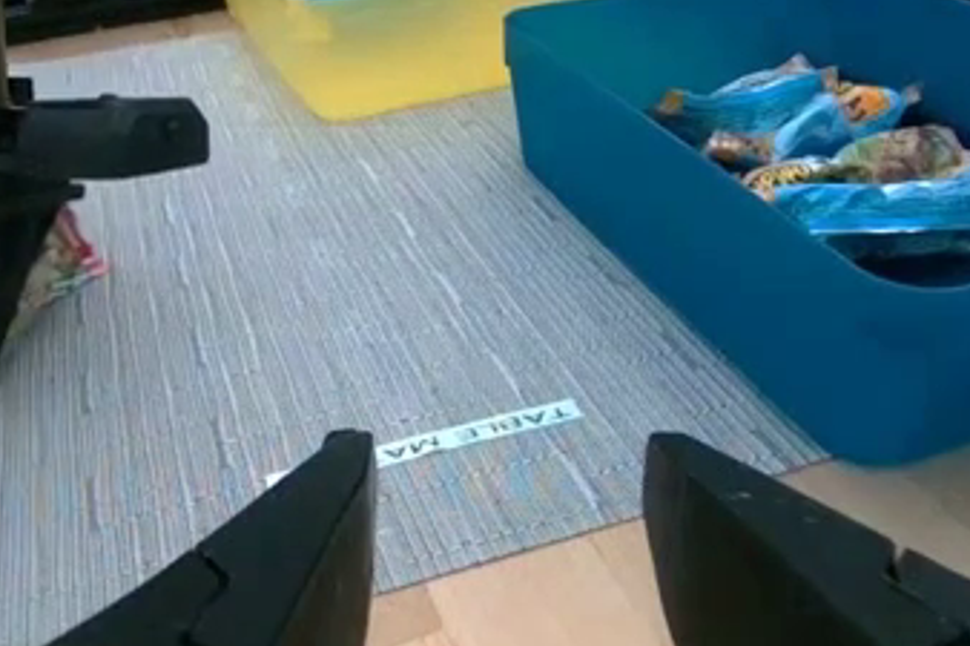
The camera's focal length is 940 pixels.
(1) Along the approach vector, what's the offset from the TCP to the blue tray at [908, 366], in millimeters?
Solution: The blue tray at [908, 366] is 124 mm ahead.
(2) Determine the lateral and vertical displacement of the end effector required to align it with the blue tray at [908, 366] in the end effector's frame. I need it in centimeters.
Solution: It's 11 cm right and 4 cm down.
